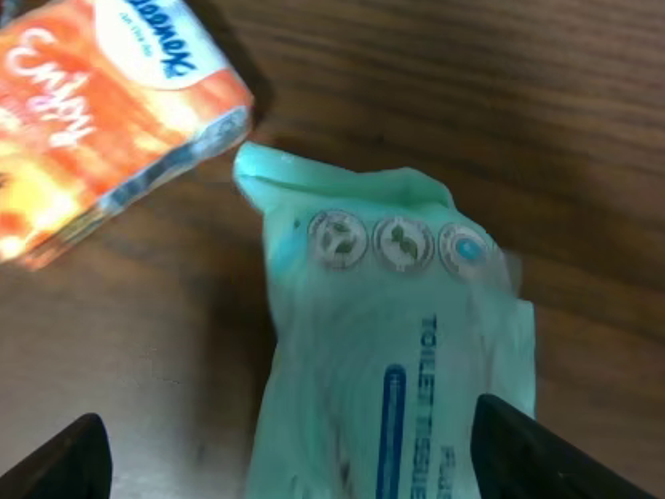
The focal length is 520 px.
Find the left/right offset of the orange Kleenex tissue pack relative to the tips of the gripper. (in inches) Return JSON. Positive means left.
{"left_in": 1.7}

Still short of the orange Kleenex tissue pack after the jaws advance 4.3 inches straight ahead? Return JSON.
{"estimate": false}

